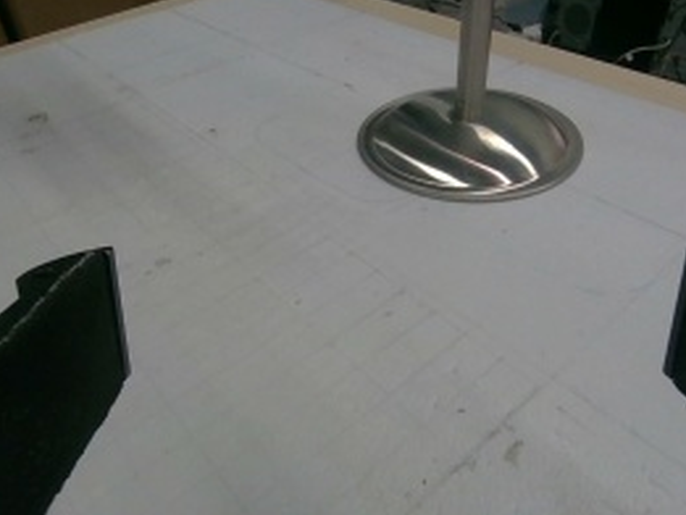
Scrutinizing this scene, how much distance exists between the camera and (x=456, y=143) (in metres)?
0.37

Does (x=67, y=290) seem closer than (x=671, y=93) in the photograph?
Yes

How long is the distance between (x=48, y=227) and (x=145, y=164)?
7.8 cm

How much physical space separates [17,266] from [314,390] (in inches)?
7.51

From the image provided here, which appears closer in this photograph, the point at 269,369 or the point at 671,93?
the point at 269,369

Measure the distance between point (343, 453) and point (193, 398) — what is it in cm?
6.9

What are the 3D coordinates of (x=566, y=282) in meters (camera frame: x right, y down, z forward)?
(0.108, 0.012, 0.279)

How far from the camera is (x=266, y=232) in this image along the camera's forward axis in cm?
32.3

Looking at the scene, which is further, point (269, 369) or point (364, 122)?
point (364, 122)

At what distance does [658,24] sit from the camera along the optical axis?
168.1 cm

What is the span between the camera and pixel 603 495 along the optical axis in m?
0.20

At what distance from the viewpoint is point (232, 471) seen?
216 millimetres

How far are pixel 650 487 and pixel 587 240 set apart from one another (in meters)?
0.14

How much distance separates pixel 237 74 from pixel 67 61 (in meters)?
0.19

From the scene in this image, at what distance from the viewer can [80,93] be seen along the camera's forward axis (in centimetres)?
48.5

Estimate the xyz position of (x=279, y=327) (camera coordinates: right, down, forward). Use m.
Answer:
(-0.030, 0.033, 0.269)

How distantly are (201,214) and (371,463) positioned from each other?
0.617ft

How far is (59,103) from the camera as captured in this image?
47.3 cm

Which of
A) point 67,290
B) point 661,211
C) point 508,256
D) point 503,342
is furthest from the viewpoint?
point 661,211

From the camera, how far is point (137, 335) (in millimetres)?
270

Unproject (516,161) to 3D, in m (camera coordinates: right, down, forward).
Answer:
(0.106, -0.059, 0.350)

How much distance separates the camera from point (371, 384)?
242 millimetres

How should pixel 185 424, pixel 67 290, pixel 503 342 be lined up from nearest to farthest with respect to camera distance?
pixel 67 290
pixel 185 424
pixel 503 342
